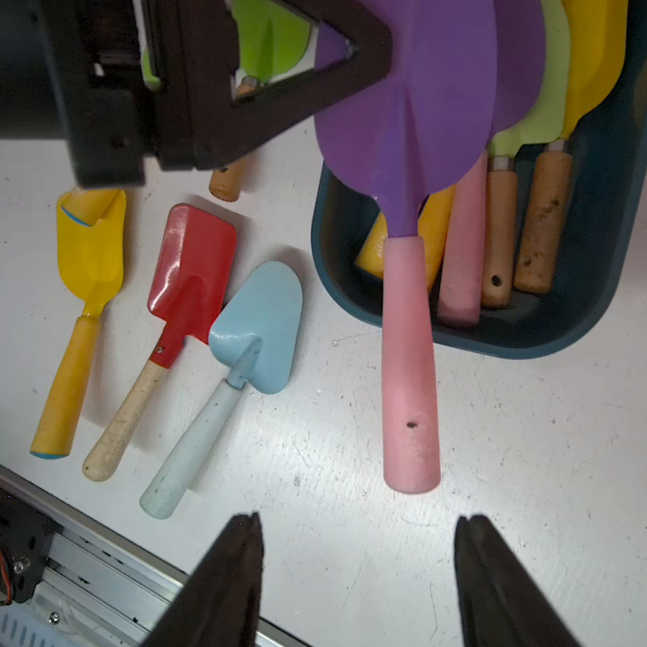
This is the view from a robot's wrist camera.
Along the line the hand is pointing, how far ahead of the fingertips does the purple shovel located at (402, 211) lie?
1: 21 centimeters 2: 11 centimeters 3: 6 centimeters
2: 11 centimeters

To center the purple shovel located at (402, 211) on the gripper's axis, what sideways and vertical motion is required?
1: right 1 centimeter; up 4 centimeters 2: right 1 centimeter; down 4 centimeters
1: right 1 centimeter; up 4 centimeters

